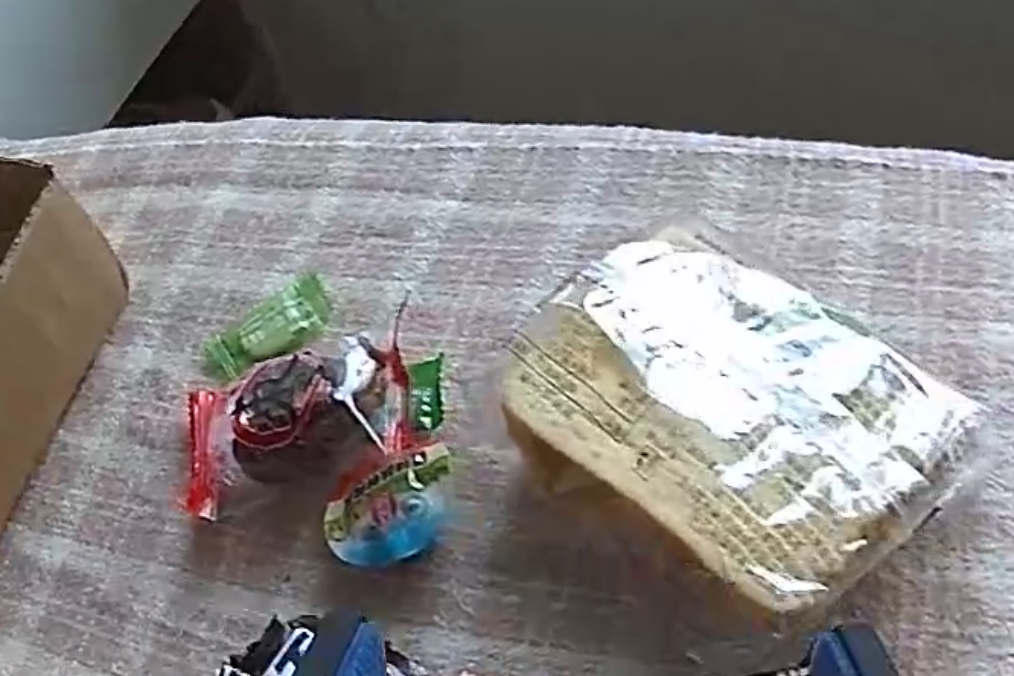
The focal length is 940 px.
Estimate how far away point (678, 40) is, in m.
0.720
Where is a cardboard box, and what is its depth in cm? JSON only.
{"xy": [3, 367], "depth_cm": 26.8}
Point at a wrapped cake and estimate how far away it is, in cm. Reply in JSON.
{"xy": [734, 430], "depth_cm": 22.0}
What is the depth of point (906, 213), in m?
0.300
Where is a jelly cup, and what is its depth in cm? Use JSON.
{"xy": [392, 512], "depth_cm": 24.6}
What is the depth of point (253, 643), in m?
0.229
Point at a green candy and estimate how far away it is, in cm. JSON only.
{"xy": [268, 326], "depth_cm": 30.8}
